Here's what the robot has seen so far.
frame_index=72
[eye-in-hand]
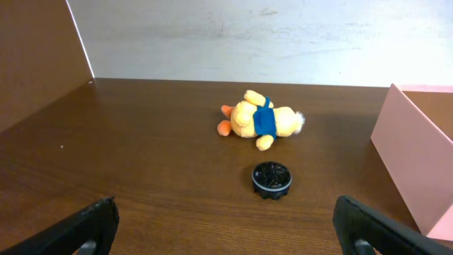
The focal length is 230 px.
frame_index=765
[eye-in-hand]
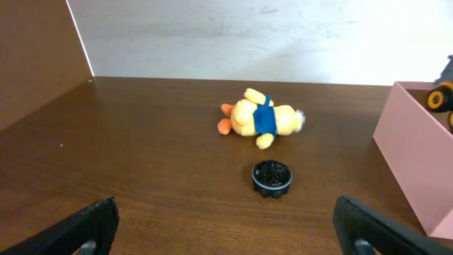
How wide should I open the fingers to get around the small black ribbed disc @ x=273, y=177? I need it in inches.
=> 2.0 in
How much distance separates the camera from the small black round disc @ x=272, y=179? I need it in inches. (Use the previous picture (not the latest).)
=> 11.9 in
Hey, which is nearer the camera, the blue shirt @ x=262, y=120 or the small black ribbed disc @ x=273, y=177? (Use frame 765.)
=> the small black ribbed disc
